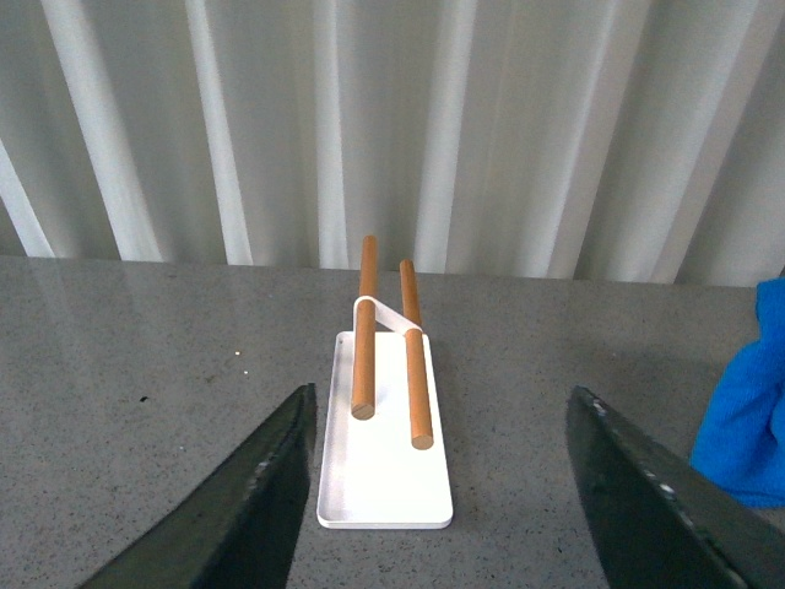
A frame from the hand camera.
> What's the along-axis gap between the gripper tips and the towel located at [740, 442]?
About 19 cm.
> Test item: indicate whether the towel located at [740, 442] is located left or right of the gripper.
Right.
